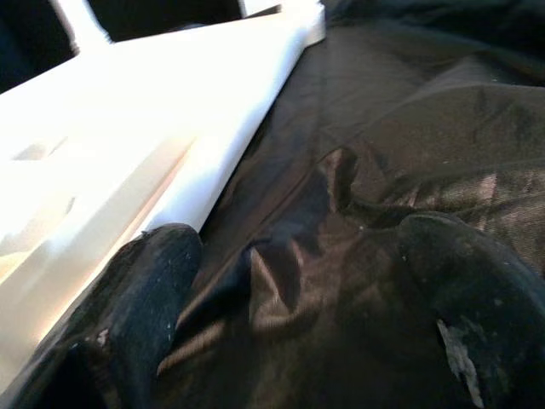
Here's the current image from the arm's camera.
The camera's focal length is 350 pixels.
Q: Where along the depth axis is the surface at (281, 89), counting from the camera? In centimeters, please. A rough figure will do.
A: 28 cm.
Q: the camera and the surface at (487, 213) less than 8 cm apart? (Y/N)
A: N.
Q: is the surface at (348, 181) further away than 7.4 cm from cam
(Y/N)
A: Y.
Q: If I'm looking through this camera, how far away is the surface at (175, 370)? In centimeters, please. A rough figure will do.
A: Roughly 10 cm.
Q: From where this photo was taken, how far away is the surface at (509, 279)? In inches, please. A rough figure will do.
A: The surface at (509, 279) sits about 3 in away.
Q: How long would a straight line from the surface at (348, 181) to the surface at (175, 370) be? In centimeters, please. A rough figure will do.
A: Close to 10 cm.
